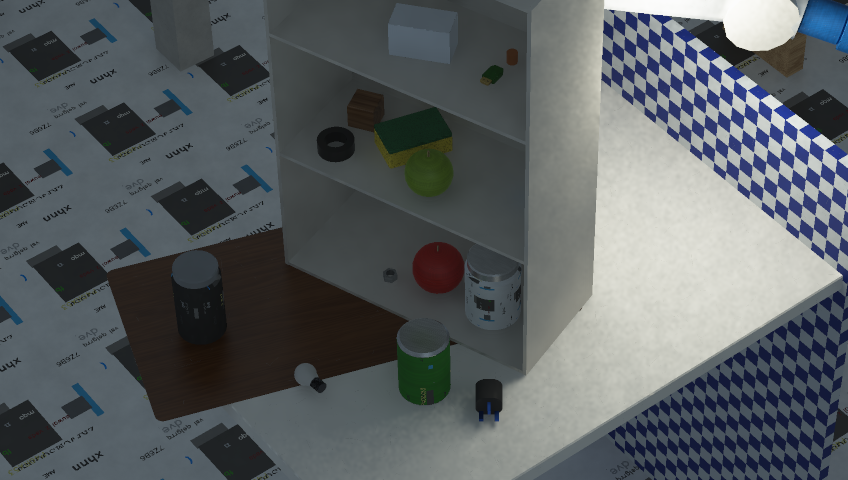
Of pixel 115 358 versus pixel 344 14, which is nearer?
pixel 344 14

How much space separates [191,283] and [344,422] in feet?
0.955

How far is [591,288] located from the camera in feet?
12.080

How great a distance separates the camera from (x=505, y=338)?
3631mm

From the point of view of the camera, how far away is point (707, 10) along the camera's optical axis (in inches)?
140.27

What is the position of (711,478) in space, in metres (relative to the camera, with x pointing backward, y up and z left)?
(-4.335, -0.411, -0.495)

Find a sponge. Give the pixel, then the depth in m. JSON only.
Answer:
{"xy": [412, 136], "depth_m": 3.554}

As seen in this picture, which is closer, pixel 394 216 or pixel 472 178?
pixel 472 178

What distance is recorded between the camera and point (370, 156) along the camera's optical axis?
3.578 m

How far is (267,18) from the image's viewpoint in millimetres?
3408

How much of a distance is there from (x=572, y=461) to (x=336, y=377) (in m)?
1.058

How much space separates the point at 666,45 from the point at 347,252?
0.579 m

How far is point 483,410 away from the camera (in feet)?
11.585

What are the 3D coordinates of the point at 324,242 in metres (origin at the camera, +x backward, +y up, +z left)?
(-3.774, -0.004, 0.149)

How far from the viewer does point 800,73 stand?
527.7cm

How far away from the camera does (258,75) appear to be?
5305 mm

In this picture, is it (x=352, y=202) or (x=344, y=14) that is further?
(x=352, y=202)

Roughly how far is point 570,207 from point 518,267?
0.507 feet
